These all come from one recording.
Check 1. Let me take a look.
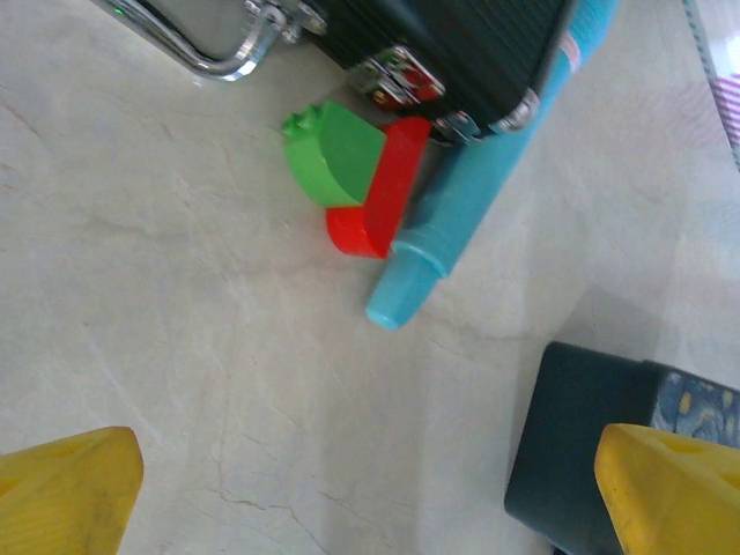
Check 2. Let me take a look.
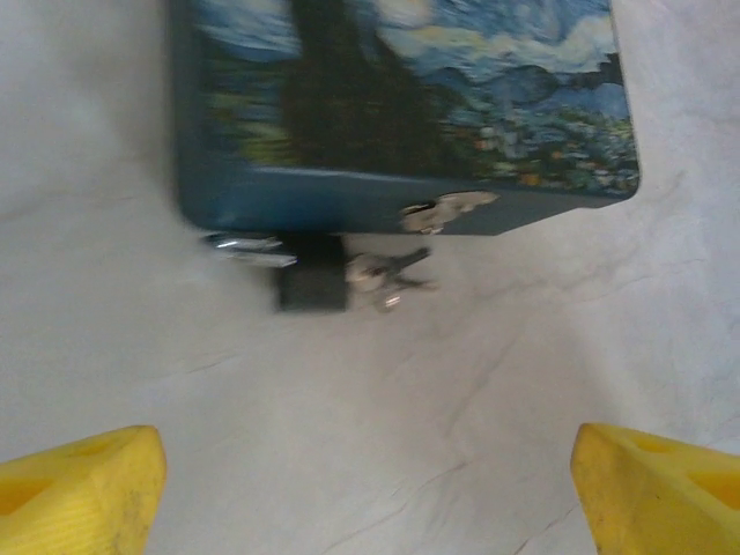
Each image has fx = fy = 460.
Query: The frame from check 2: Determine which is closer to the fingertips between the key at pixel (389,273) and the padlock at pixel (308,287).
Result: The padlock.
